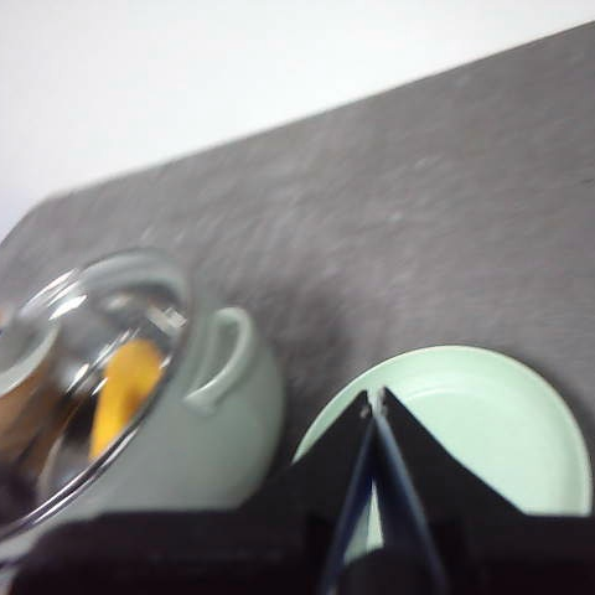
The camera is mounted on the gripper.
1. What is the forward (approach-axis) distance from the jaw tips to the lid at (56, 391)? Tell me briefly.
About 0.296 m.
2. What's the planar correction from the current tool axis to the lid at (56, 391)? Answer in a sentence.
It's 0.267 m to the left and 0.173 m down in the gripper's frame.
